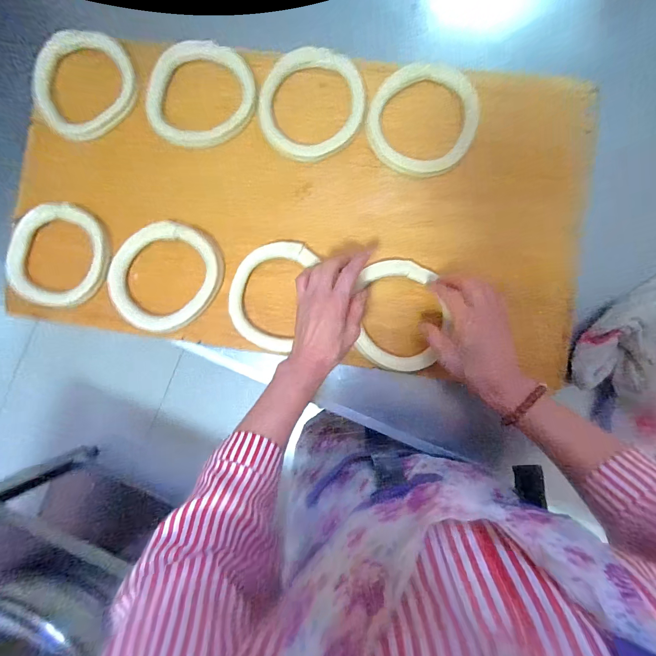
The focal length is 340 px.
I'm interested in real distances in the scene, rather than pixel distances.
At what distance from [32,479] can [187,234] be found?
105.3 centimetres

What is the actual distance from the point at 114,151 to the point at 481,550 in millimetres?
621

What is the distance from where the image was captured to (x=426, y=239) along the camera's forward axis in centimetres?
46.4

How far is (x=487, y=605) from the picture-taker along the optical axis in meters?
0.171

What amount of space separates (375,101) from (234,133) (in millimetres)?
201

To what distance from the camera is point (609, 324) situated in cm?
42.3

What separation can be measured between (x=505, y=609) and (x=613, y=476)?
7.76 inches

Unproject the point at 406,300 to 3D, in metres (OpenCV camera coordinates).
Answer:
(0.107, -0.037, 0.456)

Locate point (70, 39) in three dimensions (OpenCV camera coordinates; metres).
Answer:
(-0.368, -0.413, 0.479)

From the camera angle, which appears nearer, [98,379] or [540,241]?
[540,241]

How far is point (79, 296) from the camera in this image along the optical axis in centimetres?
47.7

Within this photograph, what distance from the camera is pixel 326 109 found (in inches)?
18.44

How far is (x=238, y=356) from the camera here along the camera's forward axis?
18.50 inches

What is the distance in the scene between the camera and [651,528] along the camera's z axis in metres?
0.266

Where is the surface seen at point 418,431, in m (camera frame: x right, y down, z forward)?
(0.122, 0.141, 0.455)

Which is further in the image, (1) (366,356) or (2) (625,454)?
(1) (366,356)

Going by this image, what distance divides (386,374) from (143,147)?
472 mm

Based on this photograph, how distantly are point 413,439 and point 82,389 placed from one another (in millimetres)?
1388

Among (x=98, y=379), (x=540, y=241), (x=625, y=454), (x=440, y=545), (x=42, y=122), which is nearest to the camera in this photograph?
(x=440, y=545)

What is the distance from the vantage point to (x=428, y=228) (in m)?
0.463

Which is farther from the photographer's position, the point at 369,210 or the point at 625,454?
the point at 369,210

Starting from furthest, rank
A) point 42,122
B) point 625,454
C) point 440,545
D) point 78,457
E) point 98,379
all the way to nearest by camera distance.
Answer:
point 98,379 → point 78,457 → point 42,122 → point 625,454 → point 440,545

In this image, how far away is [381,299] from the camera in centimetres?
45.8
